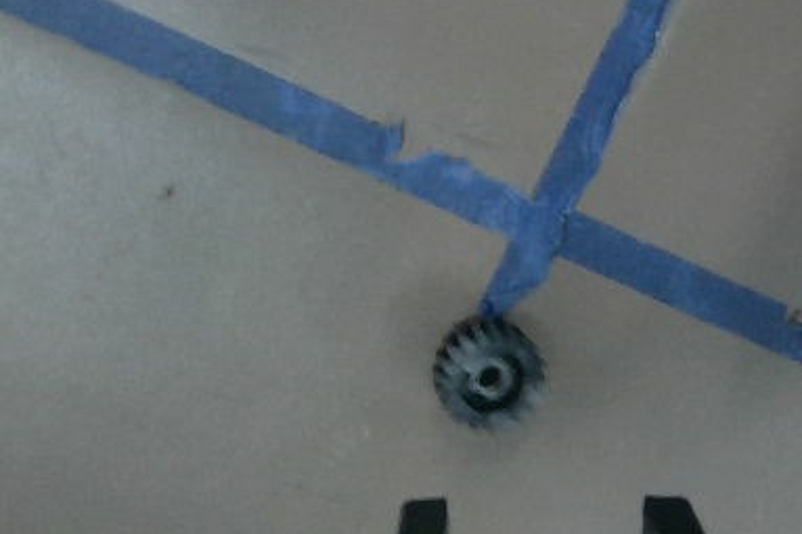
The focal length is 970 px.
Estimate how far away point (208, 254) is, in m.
0.194
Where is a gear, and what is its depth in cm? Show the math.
Pixel: (491, 365)
Opposite edges: (448, 335), (525, 412)
Span in pixels = √((525 - 448)² + (412 - 335)²) = 109 px
Physical span ≈ 2.2 cm
Distance = focal length · physical span / span in pixels = 970 · 2.2 / 109 = 19.6 cm
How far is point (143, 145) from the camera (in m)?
0.189
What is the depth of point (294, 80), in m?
0.188
